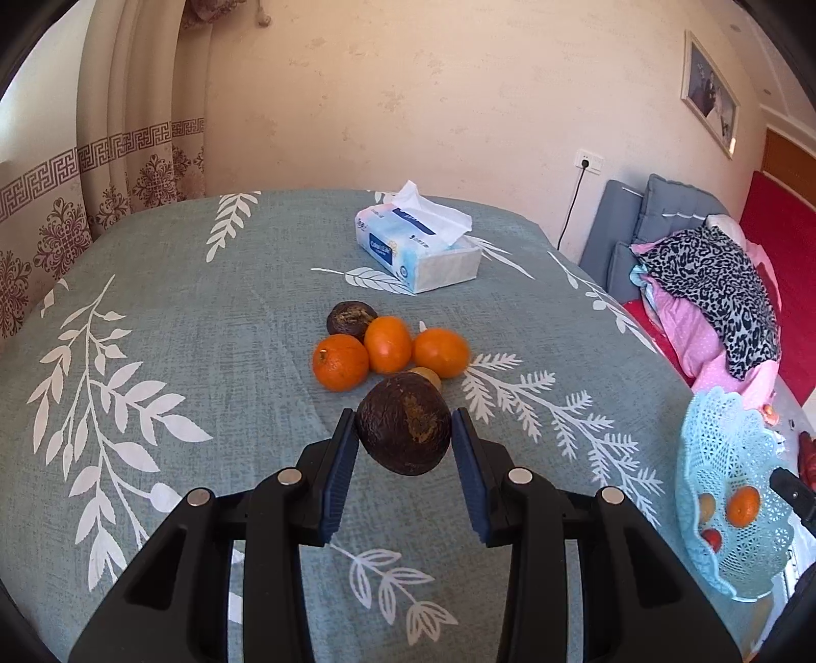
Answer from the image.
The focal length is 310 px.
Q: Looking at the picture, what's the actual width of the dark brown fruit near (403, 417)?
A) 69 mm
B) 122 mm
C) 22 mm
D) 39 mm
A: D
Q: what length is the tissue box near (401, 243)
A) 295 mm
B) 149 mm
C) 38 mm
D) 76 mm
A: B
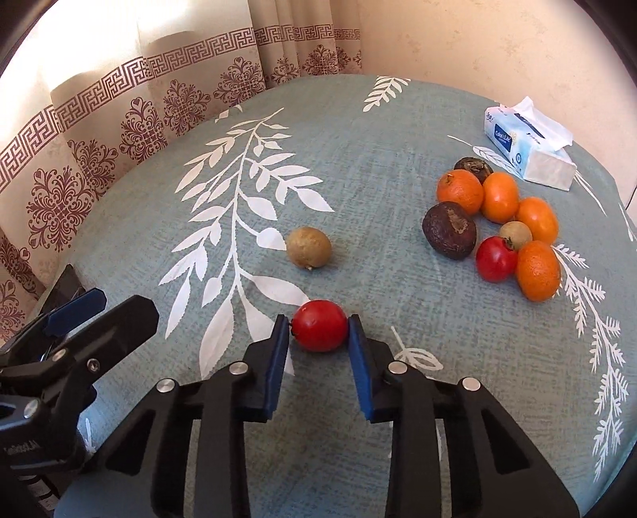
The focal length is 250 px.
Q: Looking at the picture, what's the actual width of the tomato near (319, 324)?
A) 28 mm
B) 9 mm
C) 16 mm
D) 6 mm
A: A
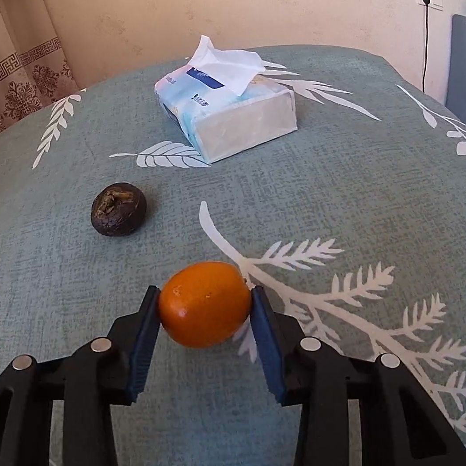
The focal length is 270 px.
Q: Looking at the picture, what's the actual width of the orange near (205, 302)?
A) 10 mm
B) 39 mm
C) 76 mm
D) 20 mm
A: B
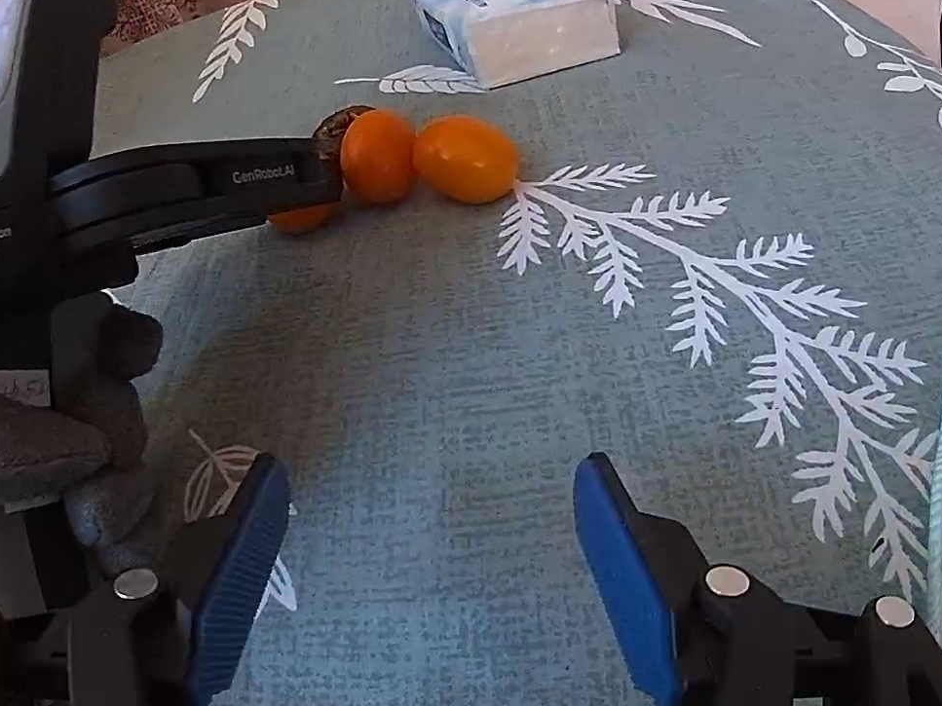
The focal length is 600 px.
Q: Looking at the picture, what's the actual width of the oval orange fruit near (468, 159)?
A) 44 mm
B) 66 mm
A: A
